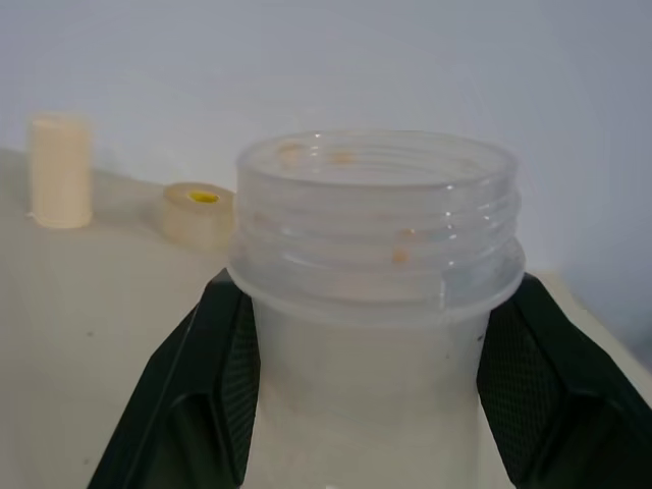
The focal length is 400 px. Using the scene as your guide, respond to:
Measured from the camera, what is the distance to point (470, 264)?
69mm

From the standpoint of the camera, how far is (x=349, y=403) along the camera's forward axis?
75 millimetres

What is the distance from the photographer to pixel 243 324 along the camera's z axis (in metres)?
0.071

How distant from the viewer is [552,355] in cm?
6.3

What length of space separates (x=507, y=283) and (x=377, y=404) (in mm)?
32

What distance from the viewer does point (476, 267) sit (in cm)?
7.0

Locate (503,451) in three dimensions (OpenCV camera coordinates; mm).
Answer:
(34, 38, 74)

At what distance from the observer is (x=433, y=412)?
0.076 metres

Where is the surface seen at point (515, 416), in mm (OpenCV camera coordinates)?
(34, 30, 70)

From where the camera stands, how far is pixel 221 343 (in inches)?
2.53

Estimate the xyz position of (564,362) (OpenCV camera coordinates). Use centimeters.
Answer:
(3.8, 1.8, 6.2)

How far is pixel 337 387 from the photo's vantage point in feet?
0.240

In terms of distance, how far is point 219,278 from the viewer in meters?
0.078

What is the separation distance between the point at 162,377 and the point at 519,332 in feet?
0.194

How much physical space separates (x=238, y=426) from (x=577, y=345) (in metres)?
0.057

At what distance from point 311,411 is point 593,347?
0.164 feet
